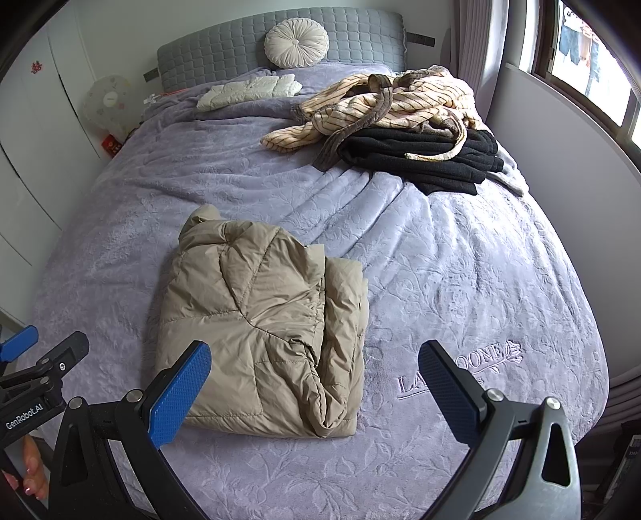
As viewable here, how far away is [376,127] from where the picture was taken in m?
0.486

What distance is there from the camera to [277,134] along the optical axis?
1.975 ft

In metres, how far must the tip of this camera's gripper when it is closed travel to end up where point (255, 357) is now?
0.142

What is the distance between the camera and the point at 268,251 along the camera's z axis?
310 millimetres

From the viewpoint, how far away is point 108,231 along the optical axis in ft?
1.829

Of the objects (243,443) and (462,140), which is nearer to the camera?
(243,443)

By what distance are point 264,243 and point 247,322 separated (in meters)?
0.104

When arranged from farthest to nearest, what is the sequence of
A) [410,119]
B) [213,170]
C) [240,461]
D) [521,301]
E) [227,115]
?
1. [227,115]
2. [213,170]
3. [410,119]
4. [521,301]
5. [240,461]

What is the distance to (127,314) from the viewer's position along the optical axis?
1.303 feet

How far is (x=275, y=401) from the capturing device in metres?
0.218

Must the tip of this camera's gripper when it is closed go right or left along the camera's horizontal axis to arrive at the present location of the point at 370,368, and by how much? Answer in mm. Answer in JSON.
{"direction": "right", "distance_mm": 78}

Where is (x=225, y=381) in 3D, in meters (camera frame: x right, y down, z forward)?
(-0.092, 0.110, 0.228)

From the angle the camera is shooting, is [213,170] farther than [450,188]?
Yes

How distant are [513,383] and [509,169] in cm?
59.7

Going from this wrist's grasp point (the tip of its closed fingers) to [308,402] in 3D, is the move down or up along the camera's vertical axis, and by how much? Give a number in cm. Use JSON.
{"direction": "down", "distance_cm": 8.6}

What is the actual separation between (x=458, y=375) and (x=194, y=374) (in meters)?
0.107

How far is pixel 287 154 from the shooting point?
0.628 m

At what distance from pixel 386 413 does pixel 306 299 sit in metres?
0.190

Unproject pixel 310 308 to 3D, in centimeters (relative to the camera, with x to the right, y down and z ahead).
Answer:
(-0.5, 3.9, 29.5)

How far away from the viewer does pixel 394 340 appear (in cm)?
34.3

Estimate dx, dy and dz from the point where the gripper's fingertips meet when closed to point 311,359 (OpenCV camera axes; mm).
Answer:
(-4, 51, 118)

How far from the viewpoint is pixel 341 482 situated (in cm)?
23.8

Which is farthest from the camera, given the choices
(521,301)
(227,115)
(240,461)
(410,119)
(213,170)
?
(227,115)

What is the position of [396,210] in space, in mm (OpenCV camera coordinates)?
(160, -127, 454)

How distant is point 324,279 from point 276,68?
137.9cm

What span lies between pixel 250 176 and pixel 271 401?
0.555 meters

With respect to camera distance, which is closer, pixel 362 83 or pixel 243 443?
pixel 243 443
